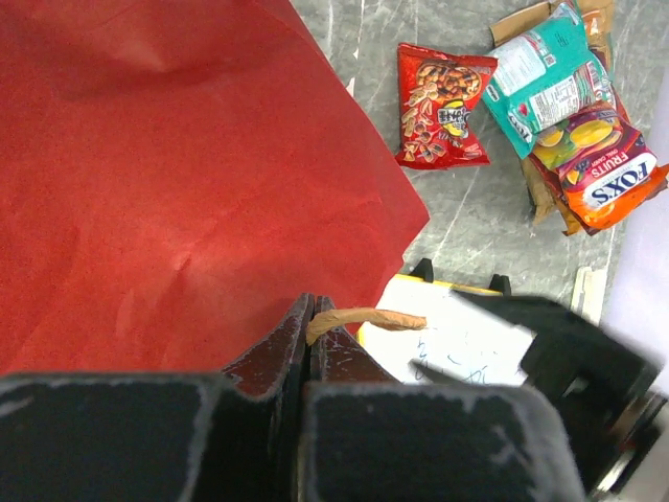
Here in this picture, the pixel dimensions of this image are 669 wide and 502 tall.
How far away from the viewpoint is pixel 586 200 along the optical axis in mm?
507

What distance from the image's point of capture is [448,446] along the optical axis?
1.23 inches

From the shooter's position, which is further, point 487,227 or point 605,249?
point 605,249

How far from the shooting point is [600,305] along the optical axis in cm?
67.9

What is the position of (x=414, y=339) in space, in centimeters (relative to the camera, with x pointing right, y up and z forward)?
(9.2, -9.6, 46.2)

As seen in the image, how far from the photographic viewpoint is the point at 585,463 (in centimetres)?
22.9

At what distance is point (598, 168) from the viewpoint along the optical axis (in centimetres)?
50.7

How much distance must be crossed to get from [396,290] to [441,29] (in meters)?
0.306

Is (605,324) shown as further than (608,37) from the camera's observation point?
Yes

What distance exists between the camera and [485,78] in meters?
0.449

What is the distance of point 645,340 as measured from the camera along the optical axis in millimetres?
753

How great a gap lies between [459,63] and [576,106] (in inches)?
6.91

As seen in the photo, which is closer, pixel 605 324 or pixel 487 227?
pixel 487 227

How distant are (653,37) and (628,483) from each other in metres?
0.739

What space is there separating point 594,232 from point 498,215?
0.390ft

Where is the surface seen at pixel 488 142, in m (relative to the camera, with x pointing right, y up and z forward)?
(0.205, 0.147, 0.538)

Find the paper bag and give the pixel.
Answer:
[157,178]

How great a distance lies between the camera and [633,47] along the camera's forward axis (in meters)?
0.639
